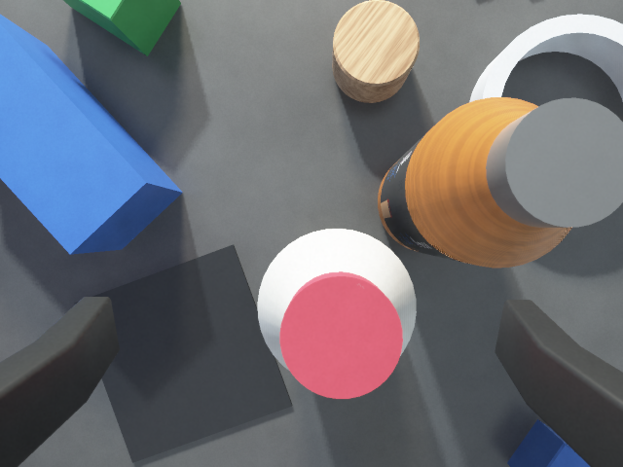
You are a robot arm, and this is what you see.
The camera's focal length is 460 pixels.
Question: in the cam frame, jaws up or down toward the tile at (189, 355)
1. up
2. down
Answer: 2.

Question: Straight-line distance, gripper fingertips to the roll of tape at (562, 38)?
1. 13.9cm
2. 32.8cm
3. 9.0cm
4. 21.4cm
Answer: 4.

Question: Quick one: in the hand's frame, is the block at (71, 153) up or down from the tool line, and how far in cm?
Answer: 1.8cm up

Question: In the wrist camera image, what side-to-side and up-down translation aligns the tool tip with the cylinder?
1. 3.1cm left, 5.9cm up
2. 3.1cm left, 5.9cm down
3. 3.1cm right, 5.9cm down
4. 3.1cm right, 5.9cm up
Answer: 4.

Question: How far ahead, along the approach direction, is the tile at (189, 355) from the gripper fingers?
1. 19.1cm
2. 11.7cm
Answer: 2.

